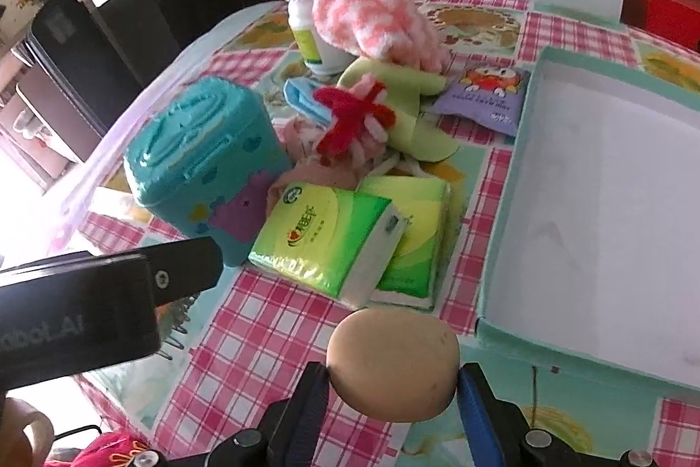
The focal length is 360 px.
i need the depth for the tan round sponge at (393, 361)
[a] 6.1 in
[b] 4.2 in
b
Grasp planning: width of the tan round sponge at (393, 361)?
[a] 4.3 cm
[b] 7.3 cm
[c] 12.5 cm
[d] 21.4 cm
a
